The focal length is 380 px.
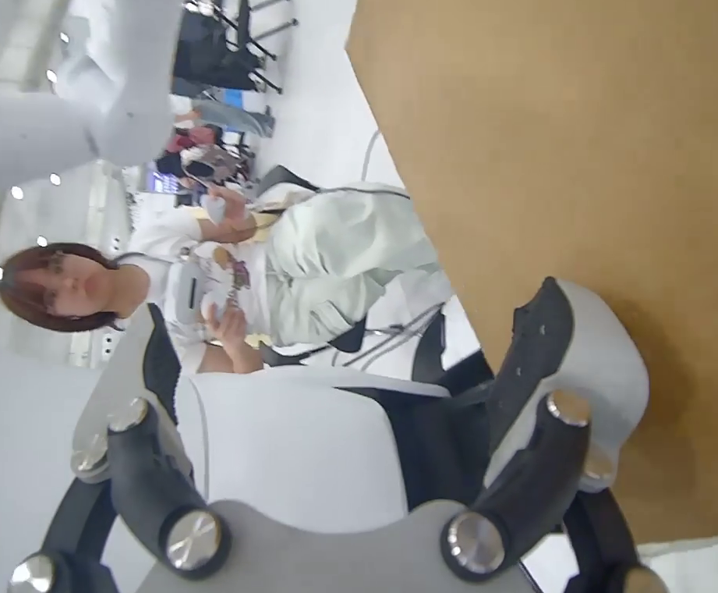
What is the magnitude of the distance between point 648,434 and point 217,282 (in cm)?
96.3

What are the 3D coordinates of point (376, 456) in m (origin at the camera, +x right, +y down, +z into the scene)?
(0.015, 0.147, 0.347)

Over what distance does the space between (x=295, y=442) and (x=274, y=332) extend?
704mm

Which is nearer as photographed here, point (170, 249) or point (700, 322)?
point (700, 322)

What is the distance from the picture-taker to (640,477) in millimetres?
95

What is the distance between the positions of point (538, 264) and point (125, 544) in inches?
11.36

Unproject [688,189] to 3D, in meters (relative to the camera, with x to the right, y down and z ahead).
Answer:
(0.076, -0.024, 0.082)

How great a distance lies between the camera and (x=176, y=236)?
0.942 meters

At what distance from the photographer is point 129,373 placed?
0.093 m

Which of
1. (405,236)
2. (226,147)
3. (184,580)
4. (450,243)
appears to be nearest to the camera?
(184,580)

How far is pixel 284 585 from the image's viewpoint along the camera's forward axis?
0.176 feet

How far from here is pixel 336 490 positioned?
12.18 inches

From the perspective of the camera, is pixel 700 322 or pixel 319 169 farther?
pixel 319 169

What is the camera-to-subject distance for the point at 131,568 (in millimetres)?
228

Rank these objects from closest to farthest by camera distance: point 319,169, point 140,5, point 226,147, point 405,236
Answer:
1. point 140,5
2. point 405,236
3. point 319,169
4. point 226,147

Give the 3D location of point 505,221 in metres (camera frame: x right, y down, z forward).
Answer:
(0.052, -0.027, 0.132)

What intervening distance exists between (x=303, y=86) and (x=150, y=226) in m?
1.976

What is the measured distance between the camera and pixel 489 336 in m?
0.143

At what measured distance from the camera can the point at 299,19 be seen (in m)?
2.466

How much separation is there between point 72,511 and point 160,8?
1.404 feet

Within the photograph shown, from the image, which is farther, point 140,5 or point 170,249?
point 170,249

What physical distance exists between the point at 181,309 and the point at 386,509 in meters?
0.698

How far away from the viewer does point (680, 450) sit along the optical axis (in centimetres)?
8.7
